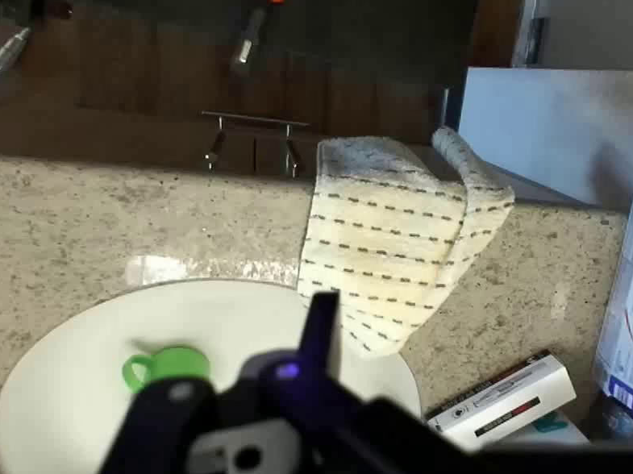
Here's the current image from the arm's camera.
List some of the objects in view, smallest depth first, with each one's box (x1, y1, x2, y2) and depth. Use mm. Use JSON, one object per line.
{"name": "white striped cloth", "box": [298, 128, 514, 356], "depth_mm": 564}
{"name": "white small box", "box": [426, 351, 576, 451], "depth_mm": 637}

